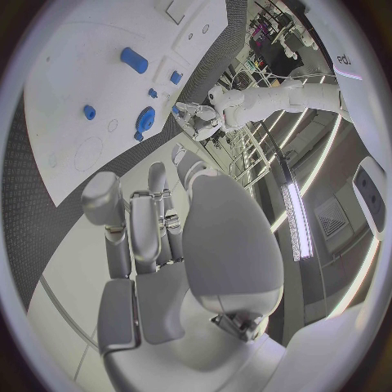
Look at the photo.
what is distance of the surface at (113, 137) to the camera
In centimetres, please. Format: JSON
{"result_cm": 18.7}

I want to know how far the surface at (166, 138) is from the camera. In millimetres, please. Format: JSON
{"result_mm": 566}

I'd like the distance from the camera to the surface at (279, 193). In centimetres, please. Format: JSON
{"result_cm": 203.6}

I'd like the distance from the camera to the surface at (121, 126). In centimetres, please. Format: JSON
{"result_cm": 19.1}

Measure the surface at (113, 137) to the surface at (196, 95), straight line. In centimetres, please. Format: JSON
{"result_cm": 43.4}

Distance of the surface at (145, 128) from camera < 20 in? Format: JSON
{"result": true}

